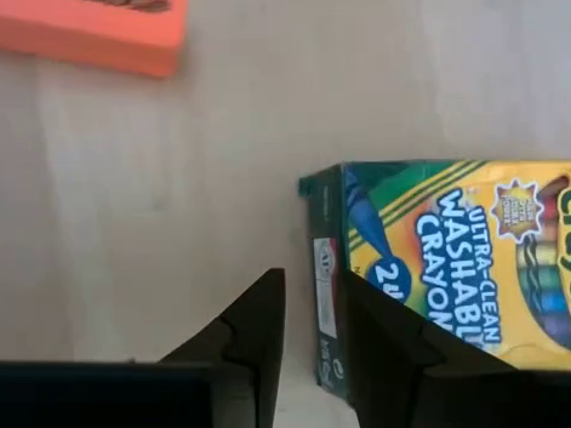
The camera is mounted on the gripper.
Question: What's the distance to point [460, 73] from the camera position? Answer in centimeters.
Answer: 16.1 centimeters

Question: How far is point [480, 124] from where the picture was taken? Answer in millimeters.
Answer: 162 millimeters

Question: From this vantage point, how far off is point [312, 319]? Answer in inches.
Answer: 5.4 inches

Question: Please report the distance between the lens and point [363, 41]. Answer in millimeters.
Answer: 150 millimeters

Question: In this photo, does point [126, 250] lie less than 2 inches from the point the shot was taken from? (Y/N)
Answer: N

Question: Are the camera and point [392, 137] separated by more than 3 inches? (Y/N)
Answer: Y

